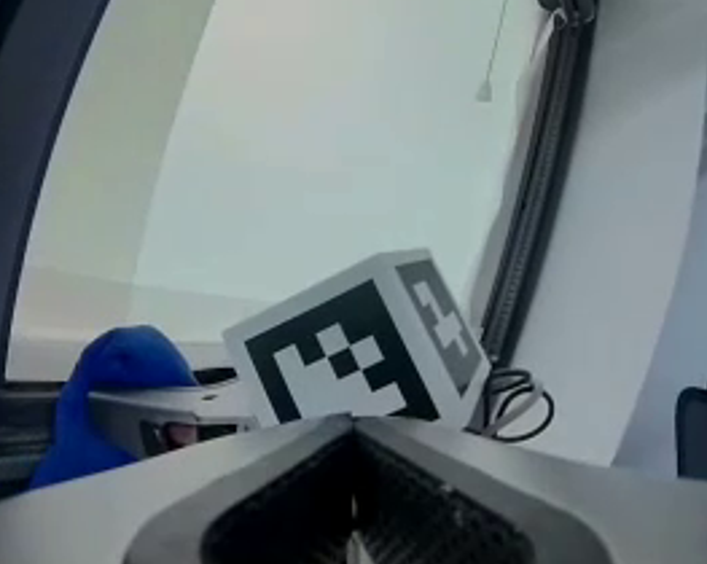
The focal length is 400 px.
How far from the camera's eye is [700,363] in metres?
1.352

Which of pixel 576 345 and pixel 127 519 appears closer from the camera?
pixel 127 519

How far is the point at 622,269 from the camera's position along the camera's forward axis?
0.702 m

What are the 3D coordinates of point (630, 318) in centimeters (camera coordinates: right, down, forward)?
(51.9, 8.3, 68.8)

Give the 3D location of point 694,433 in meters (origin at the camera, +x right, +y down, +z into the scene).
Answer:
(0.958, 0.468, 0.950)

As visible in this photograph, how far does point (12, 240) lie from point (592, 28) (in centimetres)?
106.5

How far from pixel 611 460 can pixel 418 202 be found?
621 mm

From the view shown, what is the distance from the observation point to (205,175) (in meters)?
0.289

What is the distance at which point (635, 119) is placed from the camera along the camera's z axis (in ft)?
2.258

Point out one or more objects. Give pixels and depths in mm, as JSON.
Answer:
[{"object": "cloth", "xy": [106, 377], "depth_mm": 196}]

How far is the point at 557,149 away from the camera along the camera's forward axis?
0.753 meters

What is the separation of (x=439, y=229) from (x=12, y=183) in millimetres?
558

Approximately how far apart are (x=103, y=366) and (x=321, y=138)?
27.0cm

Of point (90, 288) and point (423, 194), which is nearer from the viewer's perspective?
point (90, 288)

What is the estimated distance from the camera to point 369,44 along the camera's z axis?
0.370m

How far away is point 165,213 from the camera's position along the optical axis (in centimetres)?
27.4

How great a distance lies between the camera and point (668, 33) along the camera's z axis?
0.637 metres

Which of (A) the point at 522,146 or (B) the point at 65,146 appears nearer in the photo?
(B) the point at 65,146
